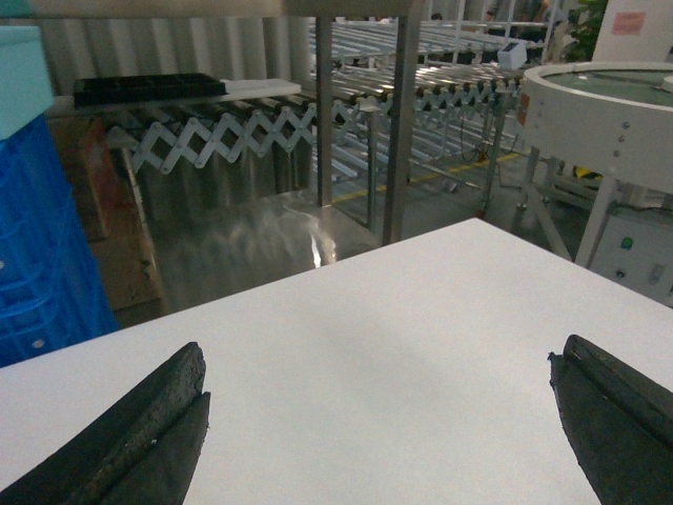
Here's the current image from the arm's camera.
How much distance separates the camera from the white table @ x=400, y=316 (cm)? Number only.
56.1

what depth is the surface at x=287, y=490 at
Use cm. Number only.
35.4

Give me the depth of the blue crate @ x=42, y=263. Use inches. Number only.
19.2

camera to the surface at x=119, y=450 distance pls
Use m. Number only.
0.072

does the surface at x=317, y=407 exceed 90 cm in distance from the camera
No.

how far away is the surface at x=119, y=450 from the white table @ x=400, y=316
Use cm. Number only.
50.3

